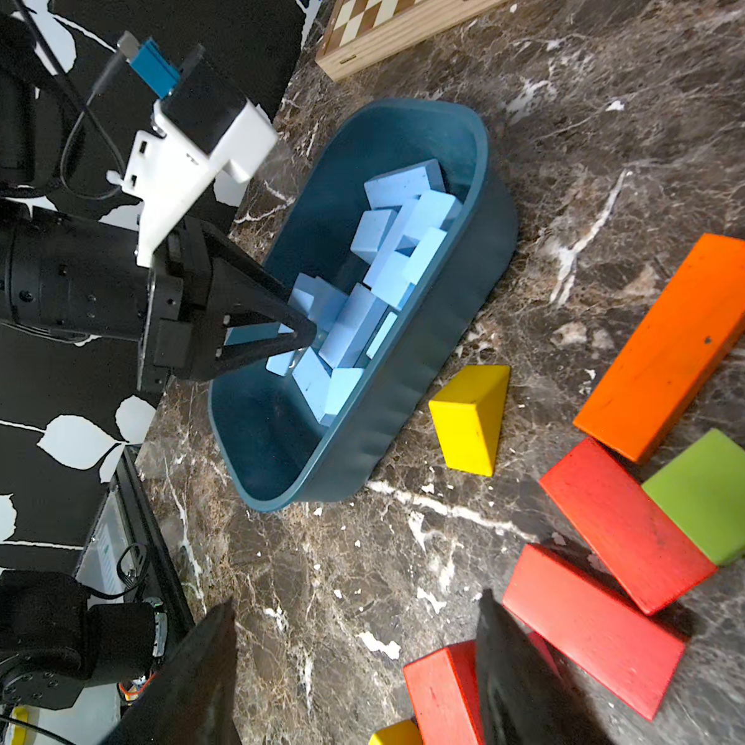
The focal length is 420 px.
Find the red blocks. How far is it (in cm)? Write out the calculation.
Position in the image: (596, 626)
Edges: (571, 659), (615, 593)
Span in the image = sqrt((615 - 571)^2 + (659 - 593)^2) = 79 px
Real span: about 3.0 cm
Distance from the camera = focal length * real span / span in the image = 420 * 3.0 / 79 = 15.9 cm
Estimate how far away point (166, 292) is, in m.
0.197
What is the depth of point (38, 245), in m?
0.195
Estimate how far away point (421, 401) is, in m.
0.267
